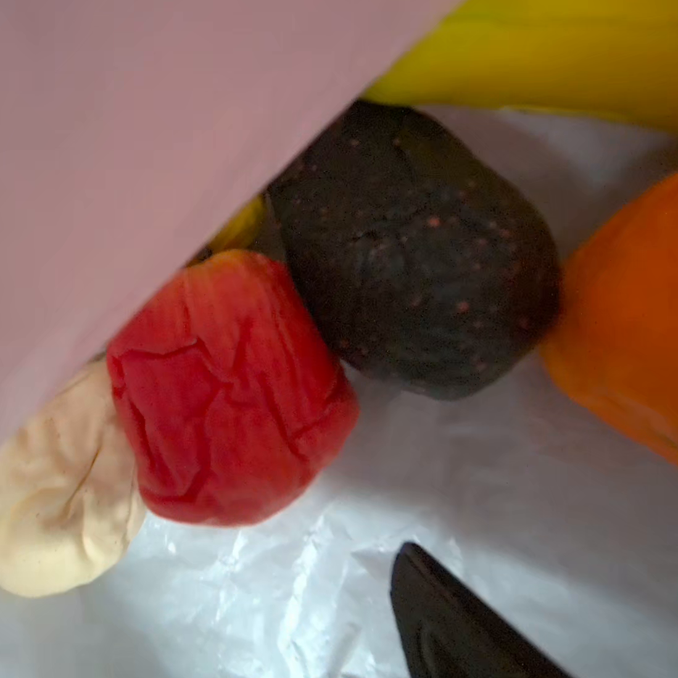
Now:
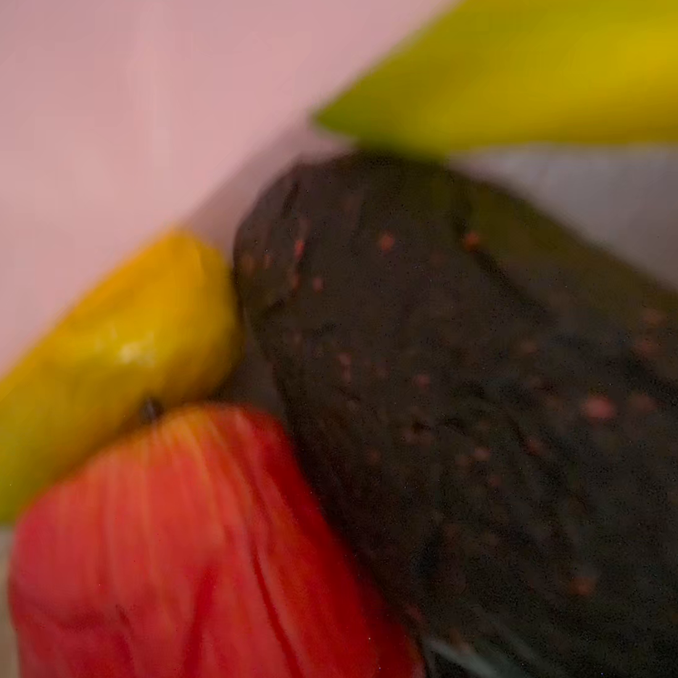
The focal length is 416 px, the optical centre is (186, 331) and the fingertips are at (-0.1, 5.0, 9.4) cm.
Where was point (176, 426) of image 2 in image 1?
[222, 256]
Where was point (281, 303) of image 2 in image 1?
[291, 182]
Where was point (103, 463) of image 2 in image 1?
[181, 275]
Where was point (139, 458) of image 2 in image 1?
[201, 272]
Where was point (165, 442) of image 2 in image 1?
[215, 263]
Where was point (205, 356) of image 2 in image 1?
[241, 227]
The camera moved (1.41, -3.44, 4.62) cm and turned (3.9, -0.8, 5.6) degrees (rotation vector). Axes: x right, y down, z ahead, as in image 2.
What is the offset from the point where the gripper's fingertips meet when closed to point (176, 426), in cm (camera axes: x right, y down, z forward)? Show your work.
In image 1: (222, 256)
Lens distortion: small, but non-square pixels can throw off triangulation
Depth by eye ≈ 7.9 cm
Right of the camera = (x − centre x) × depth ÷ focal length = (176 − 186) × 7.9 ÷ 416 = -0.2 cm
Down from the camera = (y − centre y) × depth ÷ focal length = (426 − 331) × 7.9 ÷ 416 = 1.8 cm
Offset = (right, down, depth) − fingertips = (-0.2, 1.8, 7.9) − (-0.1, 5.0, 9.4) = (-0.1, -3.2, -1.5) cm
Is that point where the fingertips would close? no
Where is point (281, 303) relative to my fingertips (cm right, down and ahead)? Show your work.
In image 1: (291, 182)
Lens distortion: small, but non-square pixels can throw off triangulation
Depth by eye ≈ 7.8 cm
Right of the camera = (x − centre x) × depth ÷ focal length = (281 − 186) × 7.8 ÷ 416 = 1.8 cm
Down from the camera = (y − centre y) × depth ÷ focal length = (303 − 331) × 7.8 ÷ 416 = -0.5 cm
Offset = (right, down, depth) − fingertips = (1.8, -0.5, 7.8) − (-0.1, 5.0, 9.4) = (1.9, -5.5, -1.6) cm
Is that point where the fingertips would close? no
